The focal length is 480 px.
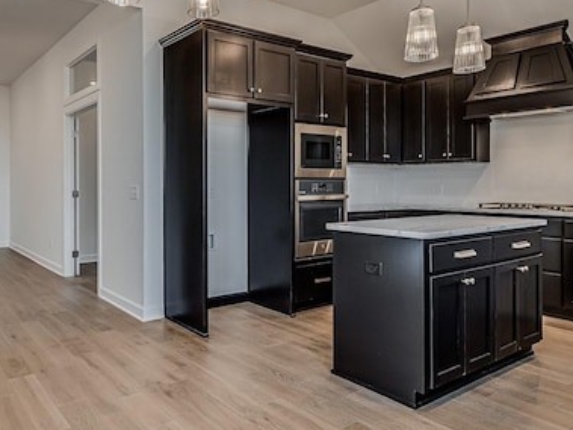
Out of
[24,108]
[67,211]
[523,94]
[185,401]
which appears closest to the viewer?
[185,401]

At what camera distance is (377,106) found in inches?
233

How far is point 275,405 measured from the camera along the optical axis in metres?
2.68

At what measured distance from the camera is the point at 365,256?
294 centimetres

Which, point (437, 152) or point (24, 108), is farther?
point (24, 108)

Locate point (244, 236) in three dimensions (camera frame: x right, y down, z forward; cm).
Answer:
(-45, 22, 491)

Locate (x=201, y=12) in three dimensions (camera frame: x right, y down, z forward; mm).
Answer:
(-441, -1044, 2398)

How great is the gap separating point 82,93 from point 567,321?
5331 mm

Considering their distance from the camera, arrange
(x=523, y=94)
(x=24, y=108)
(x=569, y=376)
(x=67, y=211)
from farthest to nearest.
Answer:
(x=24, y=108)
(x=67, y=211)
(x=523, y=94)
(x=569, y=376)

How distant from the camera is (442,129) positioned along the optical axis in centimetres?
576

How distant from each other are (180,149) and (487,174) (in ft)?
11.7

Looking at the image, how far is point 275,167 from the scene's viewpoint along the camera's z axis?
14.8ft

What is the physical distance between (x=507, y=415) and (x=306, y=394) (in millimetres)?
1028

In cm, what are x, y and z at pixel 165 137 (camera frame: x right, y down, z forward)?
(-109, -70, 414)

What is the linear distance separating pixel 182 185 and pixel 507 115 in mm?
3295

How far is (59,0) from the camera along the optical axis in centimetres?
454

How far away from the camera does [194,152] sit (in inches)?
147

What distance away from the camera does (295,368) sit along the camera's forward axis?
10.6ft

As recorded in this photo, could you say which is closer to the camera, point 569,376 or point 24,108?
point 569,376

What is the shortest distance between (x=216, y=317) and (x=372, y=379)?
71.2 inches

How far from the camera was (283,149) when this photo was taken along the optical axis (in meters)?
4.42

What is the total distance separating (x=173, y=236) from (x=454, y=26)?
374 centimetres

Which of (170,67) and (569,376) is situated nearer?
(569,376)
